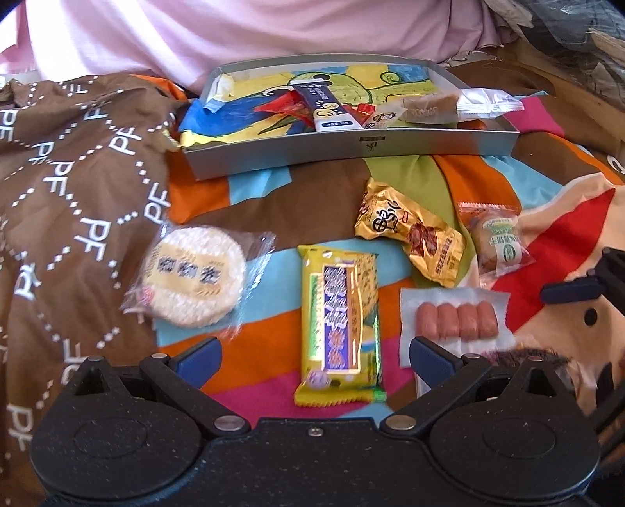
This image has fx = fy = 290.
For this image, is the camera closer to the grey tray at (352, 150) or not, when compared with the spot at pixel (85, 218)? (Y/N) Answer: N
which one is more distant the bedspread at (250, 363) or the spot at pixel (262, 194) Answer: The spot at pixel (262, 194) is the more distant one.
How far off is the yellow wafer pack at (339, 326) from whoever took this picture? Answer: 18.1 centimeters.
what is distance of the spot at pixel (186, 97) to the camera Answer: About 35.5 centimeters.
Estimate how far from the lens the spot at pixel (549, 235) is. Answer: Close to 21.2 centimeters.
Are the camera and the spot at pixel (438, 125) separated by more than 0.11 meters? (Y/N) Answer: Y
